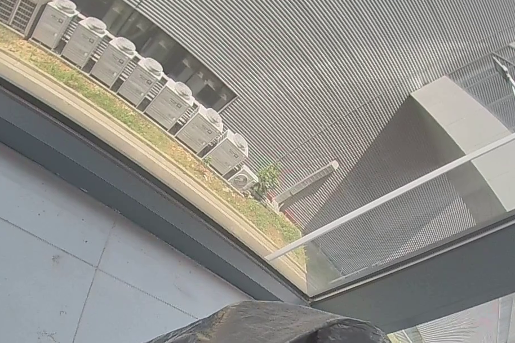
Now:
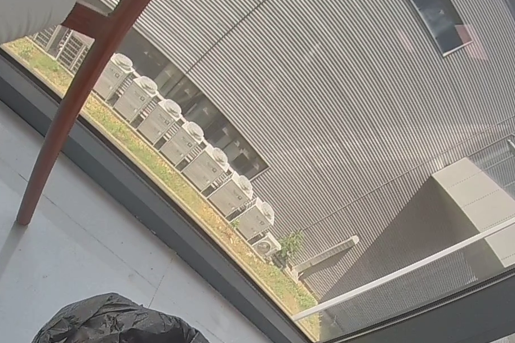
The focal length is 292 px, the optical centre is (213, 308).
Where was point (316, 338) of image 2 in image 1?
[309, 286]
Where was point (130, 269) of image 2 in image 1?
[54, 249]
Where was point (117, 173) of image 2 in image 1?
[19, 121]
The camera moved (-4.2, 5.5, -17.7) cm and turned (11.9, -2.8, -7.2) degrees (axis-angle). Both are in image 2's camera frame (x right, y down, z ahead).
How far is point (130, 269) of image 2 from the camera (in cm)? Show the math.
Match in image 1: (54, 249)
Lens distortion: too large to triangulate
Depth by eye ≈ 63.7 cm
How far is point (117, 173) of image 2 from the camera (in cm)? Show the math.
Match in image 1: (19, 121)
Lens distortion: too large to triangulate
Depth by eye ≈ 63.8 cm
